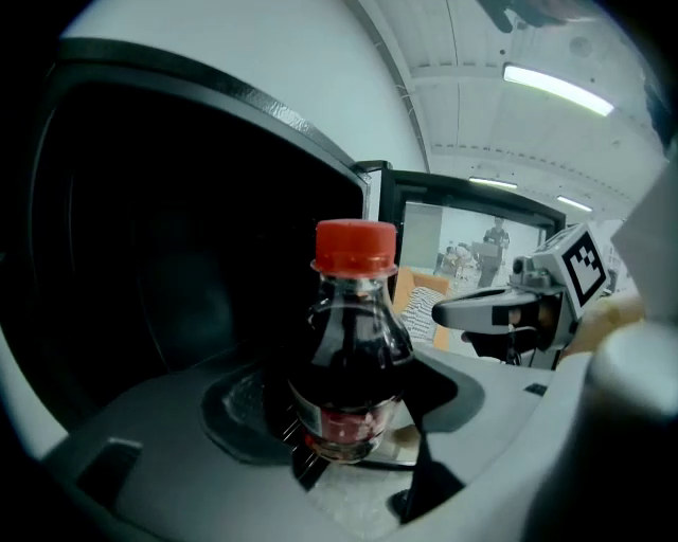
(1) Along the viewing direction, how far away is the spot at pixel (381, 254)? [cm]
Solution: 8.2
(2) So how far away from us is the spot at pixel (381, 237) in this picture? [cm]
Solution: 8.1
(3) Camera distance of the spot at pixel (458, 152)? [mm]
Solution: 2424
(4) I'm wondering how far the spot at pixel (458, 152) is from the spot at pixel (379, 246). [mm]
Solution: 4140
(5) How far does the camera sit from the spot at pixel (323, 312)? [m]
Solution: 0.091
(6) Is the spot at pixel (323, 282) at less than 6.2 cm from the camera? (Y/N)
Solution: N
